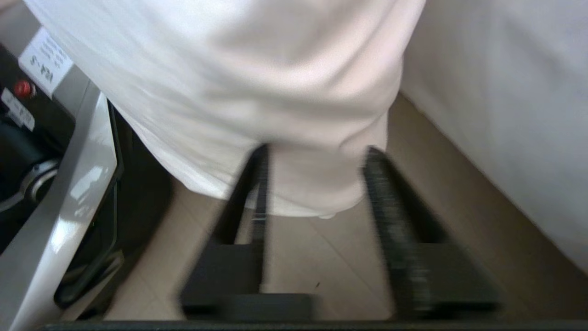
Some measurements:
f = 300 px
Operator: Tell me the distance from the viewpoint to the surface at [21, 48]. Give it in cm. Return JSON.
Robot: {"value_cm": 50.6}
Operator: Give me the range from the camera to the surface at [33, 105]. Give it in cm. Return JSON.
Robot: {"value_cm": 48.9}
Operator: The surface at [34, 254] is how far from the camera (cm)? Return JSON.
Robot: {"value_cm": 46.3}
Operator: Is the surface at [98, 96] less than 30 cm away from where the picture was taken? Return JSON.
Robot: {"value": false}
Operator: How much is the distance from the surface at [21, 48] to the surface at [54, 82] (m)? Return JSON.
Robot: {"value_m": 0.093}
